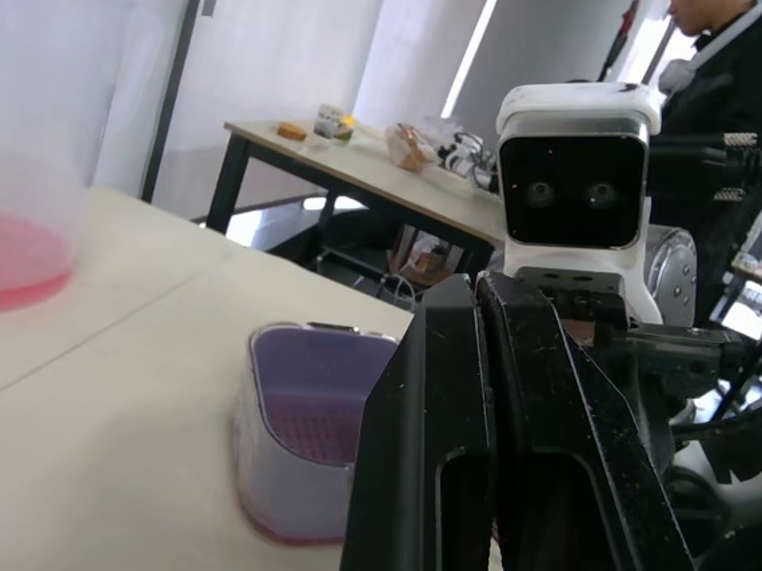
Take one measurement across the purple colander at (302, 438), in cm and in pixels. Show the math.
True size ≈ 16.1 cm
Opposite edges: (281, 541), (326, 324)
Size in the image = sqrt((326 - 281)^2 + (541 - 324)^2) = 222 px
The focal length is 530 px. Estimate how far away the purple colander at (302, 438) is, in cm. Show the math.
Depth = focal length * true size / size in the image = 530 * 16.1 / 222 = 38.4 cm
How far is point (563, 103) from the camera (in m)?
0.15
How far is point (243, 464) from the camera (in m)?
0.32
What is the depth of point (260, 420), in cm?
29.6
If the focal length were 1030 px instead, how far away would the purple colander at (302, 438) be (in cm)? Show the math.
Depth = focal length * true size / size in the image = 1030 * 16.1 / 222 = 74.7 cm
